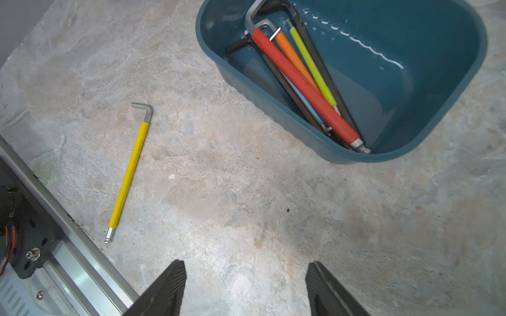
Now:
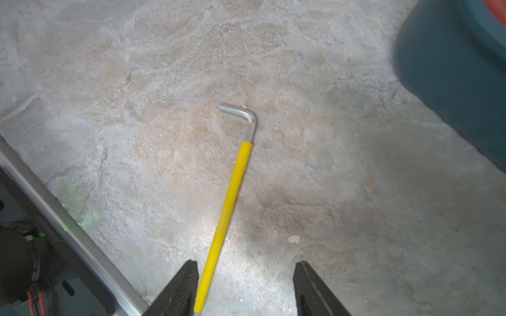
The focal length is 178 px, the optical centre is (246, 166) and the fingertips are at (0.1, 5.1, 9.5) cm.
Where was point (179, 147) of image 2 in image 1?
[109, 131]
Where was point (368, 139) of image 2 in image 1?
[212, 114]
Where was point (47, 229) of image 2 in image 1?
[23, 189]
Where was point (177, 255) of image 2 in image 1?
[104, 196]
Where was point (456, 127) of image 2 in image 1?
[251, 101]
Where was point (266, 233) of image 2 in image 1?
[156, 175]
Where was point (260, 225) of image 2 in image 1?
[153, 171]
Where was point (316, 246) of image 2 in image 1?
[183, 179]
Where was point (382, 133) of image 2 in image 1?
[219, 110]
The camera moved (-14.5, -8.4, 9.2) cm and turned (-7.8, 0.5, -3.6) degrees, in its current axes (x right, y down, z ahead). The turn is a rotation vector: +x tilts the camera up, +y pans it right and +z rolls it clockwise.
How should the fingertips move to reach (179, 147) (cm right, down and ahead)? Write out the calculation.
Match in image 1: (109, 131)
Lens distortion: small
Without the rotation = (109, 131) rotated by (7.8, -0.5, 3.6) degrees = (104, 95)
Disparity in x = 104 - 179 = -75 px
Pixels from centre = 104 - 246 = -142 px
Depth = (focal length · move right - pixels from centre · move ahead) / disparity = (178 · (-14.5) - (-142) · 9.2) / (-75) = (-2581 - (-1306.4)) / (-75) = -1274.6 / (-75) = 17.0 cm
Right of the camera = (x - centre x) · depth / focal length = (179 - 246) · 17.0 / 178 = -6.4 cm
Down from the camera = (y - centre y) · depth / focal length = (147 - 166) · 17.0 / 178 = -1.8 cm
From the fingertips = (right, down, depth) - fingertips = (-6.4, -1.8, 17.0) - (0.1, 5.1, 9.5) = (-6.5, -6.9, 7.5) cm
Between the fingers? no
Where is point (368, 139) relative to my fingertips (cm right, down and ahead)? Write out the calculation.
Match in image 1: (212, 114)
Lens distortion: small
Without the rotation = (212, 114) rotated by (7.8, -0.5, 3.6) degrees = (213, 84)
Disparity in x = 213 - 368 = -155 px
Pixels from centre = 213 - 246 = -33 px
Depth = (focal length · move right - pixels from centre · move ahead) / disparity = (178 · (-14.5) - (-33) · 9.2) / (-155) = (-2581 - (-303.6)) / (-155) = -2277.4 / (-155) = 14.7 cm
Right of the camera ≈ 10.2 cm
Down from the camera ≈ -2.1 cm
From the fingertips = (right, down, depth) - fingertips = (10.2, -2.1, 14.7) - (0.1, 5.1, 9.5) = (10.1, -7.2, 5.2) cm
Between the fingers? no
